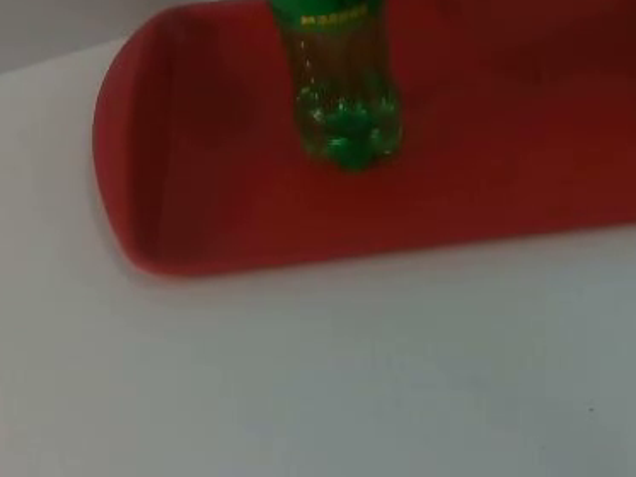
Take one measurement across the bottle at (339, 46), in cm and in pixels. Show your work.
Real size ~ 5.4 cm
Opposite edges: (287, 54), (386, 40)
Size in the image = sqrt((386 - 287)**2 + (54 - 40)**2) = 100 px
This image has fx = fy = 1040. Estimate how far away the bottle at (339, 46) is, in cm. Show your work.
Distance = focal length * real size / size in the image = 1040 * 5.4 / 100 = 56.2 cm
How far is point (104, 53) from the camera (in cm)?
71.4
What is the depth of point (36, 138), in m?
0.66
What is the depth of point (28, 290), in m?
0.57
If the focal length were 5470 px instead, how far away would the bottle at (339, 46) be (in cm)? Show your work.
Distance = focal length * real size / size in the image = 5470 * 5.4 / 100 = 295.4 cm
